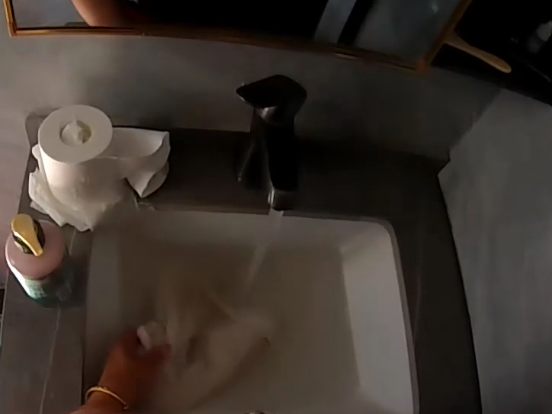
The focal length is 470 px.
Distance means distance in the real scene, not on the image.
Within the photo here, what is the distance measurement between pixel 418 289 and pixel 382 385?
138mm

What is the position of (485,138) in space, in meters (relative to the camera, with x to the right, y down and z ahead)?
(0.289, -0.102, 0.601)

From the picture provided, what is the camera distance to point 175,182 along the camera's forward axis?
0.597 m

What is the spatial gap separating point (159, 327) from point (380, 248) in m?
0.362

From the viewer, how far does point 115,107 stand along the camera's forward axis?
53.9 centimetres

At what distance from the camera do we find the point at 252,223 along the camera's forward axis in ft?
2.356

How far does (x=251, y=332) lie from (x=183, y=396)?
0.471ft

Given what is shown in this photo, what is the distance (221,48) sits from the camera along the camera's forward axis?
0.503 m

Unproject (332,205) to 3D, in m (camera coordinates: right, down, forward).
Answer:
(0.079, -0.003, 0.665)

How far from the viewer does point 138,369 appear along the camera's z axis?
19.55 inches

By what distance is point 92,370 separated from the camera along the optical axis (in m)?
0.467

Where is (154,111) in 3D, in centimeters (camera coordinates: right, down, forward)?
(-14.2, -11.8, 54.7)

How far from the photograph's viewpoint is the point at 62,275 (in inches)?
17.20

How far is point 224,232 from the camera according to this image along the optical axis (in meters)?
0.702

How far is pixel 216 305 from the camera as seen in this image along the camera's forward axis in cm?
64.6
